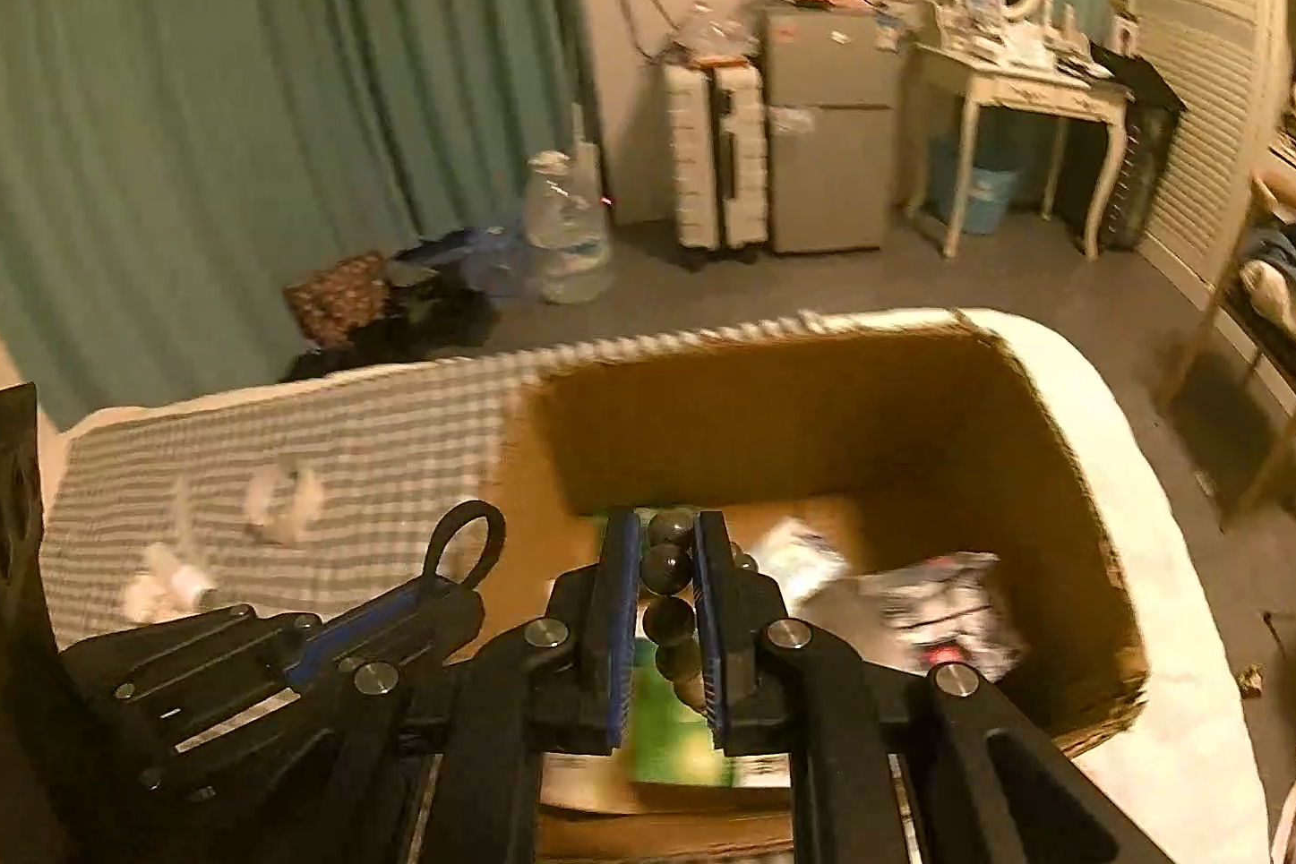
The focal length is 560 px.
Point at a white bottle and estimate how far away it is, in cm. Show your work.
Location: (567, 228)
Opposite edges: (525, 232), (606, 220)
Size in the image = √((606 − 525)² + (232 − 220)²) = 82 px
Actual size ≈ 23.4 cm
Distance = focal length × actual size / size in the image = 560 × 23.4 / 82 = 159.8 cm
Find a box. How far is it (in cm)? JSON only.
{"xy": [911, 443], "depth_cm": 32.3}
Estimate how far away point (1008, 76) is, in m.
1.208
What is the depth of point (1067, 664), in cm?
18.7
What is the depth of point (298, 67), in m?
1.273
